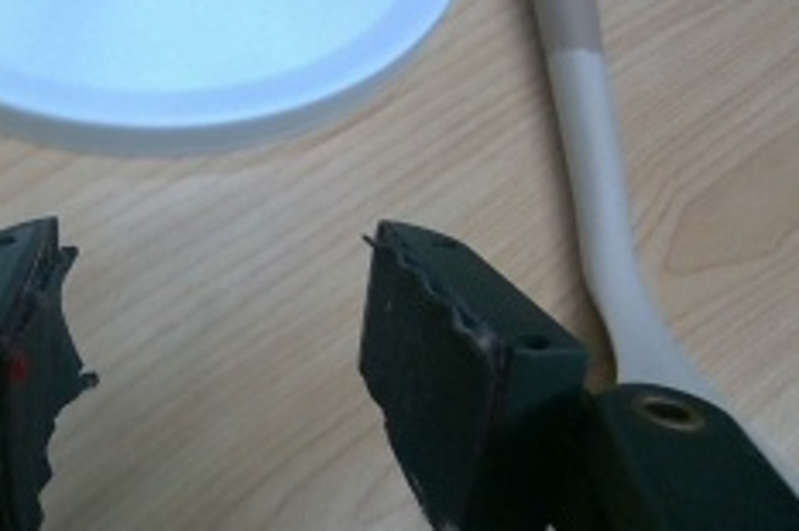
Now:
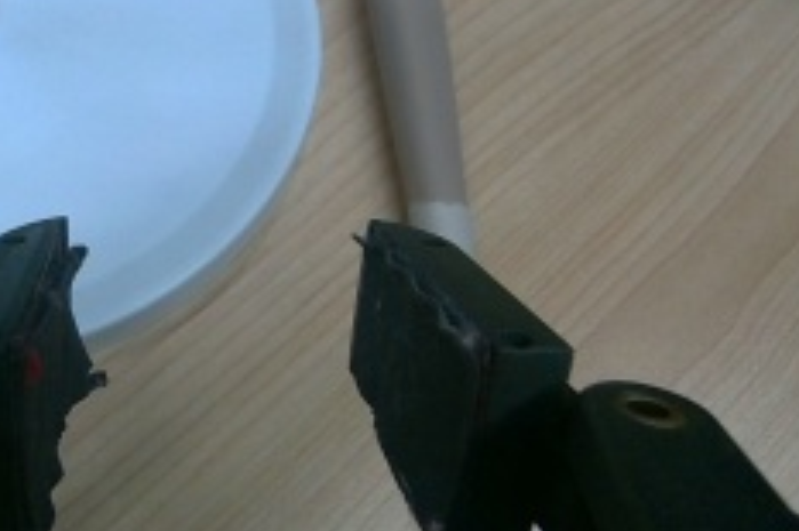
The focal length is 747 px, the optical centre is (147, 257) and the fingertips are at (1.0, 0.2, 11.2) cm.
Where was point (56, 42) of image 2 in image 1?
out of view
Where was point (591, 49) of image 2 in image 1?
out of view
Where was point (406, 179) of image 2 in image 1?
[550, 33]
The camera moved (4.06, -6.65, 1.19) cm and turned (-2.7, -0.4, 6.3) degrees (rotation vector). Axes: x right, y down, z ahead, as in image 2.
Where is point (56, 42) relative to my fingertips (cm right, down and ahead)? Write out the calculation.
Match in image 1: out of view, so can't triangulate
Estimated depth ≈ 21.3 cm
Right of the camera = (x - centre x) × depth / focal length = (56 - 147) × 21.3 / 747 = -2.6 cm
Down from the camera = (y - centre y) × depth / focal length = (42 - 257) × 21.3 / 747 = -6.1 cm
From the fingertips = (right, down, depth) - fingertips = (-2.6, -6.1, 21.3) - (1.0, 0.2, 11.2) = (-3.6, -6.3, 10.1) cm
Between the fingers? no
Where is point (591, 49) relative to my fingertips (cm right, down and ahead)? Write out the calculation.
Match in image 1: out of view, so can't triangulate
Estimated depth ≈ 22.9 cm
Right of the camera ≈ 13.7 cm
Down from the camera ≈ -6.5 cm
From the fingertips = (right, down, depth) - fingertips = (13.7, -6.5, 22.9) - (1.0, 0.2, 11.2) = (12.7, -6.7, 11.7) cm
Between the fingers? no
